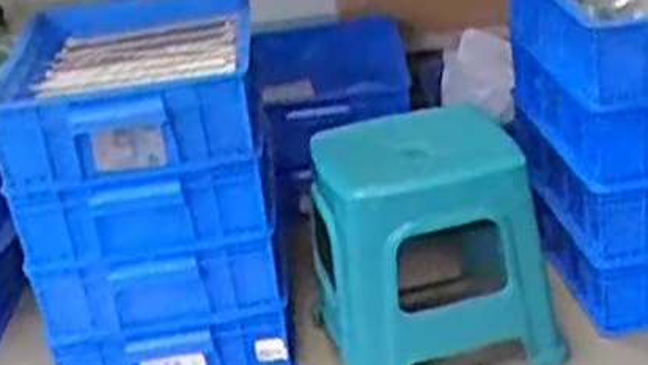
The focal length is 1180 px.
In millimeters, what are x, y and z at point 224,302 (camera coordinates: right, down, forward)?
(-114, 138, 1360)

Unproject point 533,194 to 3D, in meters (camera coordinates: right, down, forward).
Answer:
(0.236, 0.013, 1.318)

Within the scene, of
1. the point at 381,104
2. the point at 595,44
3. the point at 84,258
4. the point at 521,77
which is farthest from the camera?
the point at 381,104

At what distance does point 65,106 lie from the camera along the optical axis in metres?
1.234

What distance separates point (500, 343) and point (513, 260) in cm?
10.7

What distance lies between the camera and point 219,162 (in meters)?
1.265

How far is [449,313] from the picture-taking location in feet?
4.353

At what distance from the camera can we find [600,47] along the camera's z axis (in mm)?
1191

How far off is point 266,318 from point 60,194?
0.274 m

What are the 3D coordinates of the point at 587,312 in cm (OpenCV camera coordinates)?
(31.6, 15.6, 139.9)

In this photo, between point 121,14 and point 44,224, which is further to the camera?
point 121,14

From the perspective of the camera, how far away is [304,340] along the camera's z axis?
58.25 inches

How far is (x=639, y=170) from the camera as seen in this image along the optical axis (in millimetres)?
1290

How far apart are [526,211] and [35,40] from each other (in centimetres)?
65.4

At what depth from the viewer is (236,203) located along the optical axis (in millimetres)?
1299

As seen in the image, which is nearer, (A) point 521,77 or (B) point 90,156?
(B) point 90,156

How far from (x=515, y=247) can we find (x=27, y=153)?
53.7 centimetres

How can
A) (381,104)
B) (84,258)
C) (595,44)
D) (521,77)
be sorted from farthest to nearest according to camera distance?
1. (381,104)
2. (521,77)
3. (84,258)
4. (595,44)

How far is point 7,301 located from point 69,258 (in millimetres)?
222

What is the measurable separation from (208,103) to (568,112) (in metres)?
0.403

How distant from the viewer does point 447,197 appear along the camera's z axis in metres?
1.306

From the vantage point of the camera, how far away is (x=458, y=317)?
4.367 feet

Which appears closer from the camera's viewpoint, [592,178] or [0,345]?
[592,178]
